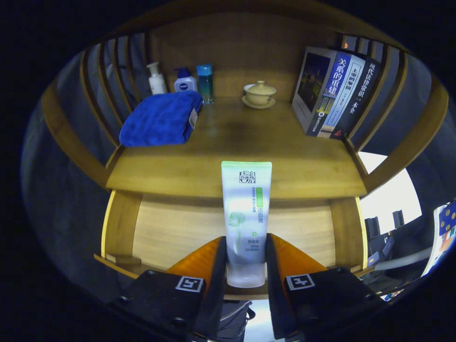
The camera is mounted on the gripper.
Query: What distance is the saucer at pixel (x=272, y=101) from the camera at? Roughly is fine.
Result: 415 mm
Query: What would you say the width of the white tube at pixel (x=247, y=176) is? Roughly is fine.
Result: 35 mm
